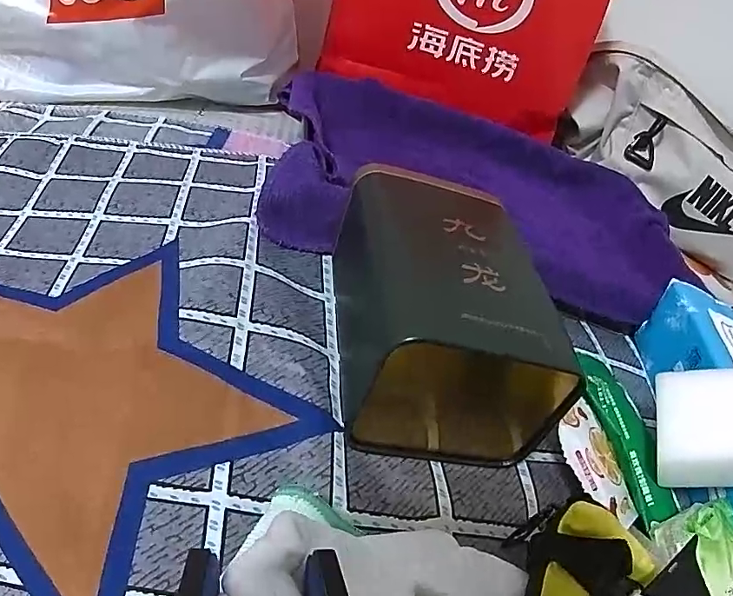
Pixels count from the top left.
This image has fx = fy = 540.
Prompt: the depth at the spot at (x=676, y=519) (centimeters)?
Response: 19.6 centimeters

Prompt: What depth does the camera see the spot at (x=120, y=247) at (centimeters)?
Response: 24.7 centimeters

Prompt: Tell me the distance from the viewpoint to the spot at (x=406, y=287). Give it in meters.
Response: 0.183 meters

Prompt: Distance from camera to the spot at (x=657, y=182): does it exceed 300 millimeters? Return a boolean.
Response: True

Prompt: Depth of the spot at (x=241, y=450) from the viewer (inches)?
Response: 7.1 inches

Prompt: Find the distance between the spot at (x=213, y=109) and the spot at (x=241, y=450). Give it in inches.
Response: 12.1 inches

